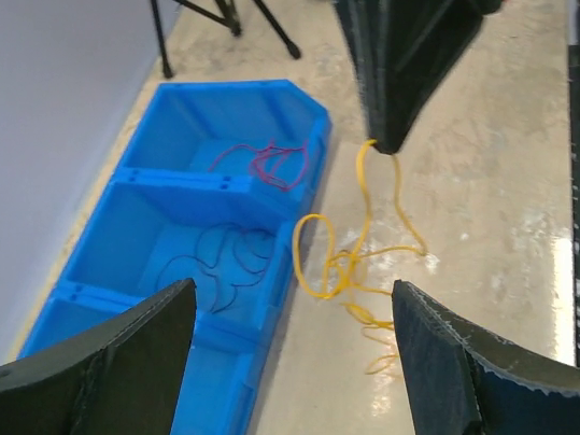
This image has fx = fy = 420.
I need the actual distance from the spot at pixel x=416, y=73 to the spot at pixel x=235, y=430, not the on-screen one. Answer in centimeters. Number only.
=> 36.9
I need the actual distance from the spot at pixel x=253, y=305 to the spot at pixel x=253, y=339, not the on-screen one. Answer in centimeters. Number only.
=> 8.2
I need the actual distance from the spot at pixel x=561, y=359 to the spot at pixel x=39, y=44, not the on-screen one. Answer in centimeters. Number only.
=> 80.9
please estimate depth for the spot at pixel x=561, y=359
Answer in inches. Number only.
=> 14.7
